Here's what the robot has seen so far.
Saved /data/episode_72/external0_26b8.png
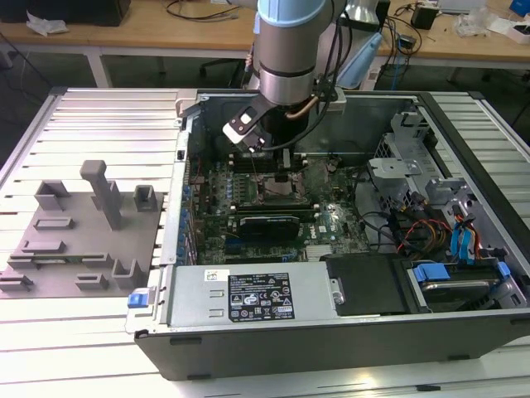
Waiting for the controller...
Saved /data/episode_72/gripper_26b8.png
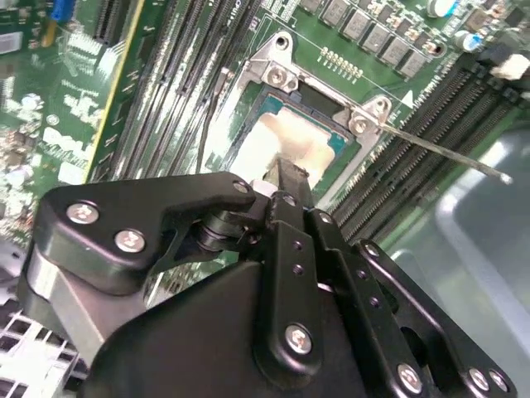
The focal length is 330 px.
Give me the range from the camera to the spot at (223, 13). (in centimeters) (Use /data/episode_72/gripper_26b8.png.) 13.8 cm
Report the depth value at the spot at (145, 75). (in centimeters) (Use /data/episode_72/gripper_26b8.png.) 15.1 cm
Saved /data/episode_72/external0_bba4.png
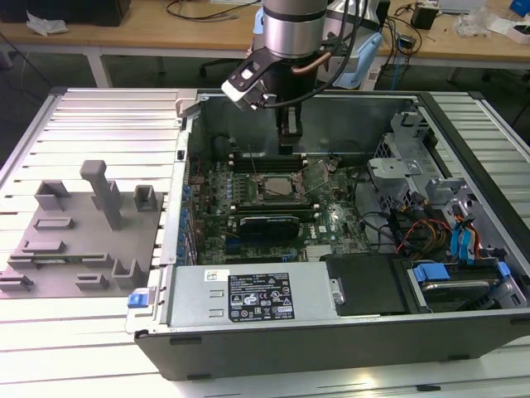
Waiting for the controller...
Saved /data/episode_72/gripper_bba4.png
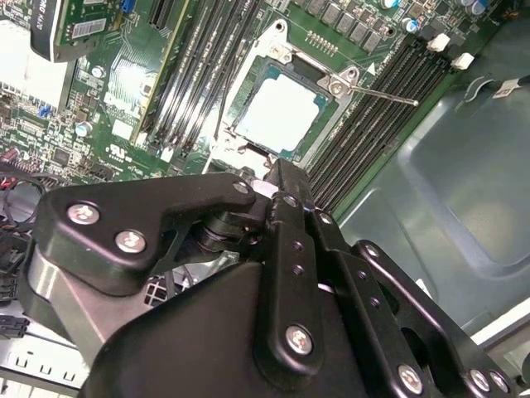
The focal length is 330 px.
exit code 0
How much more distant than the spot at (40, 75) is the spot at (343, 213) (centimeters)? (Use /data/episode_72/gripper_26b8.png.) 3.8 cm
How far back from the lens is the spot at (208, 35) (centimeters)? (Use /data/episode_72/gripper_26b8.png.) 14.3 cm
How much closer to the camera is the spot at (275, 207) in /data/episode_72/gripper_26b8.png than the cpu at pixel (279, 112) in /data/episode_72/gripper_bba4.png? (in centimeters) 11.3 cm
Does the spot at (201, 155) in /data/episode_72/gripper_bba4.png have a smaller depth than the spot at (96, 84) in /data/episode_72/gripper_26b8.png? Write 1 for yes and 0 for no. 0
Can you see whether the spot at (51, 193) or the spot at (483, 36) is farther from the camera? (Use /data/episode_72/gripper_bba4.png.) the spot at (483, 36)
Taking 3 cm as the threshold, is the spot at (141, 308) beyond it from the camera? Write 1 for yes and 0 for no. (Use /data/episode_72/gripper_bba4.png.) 1
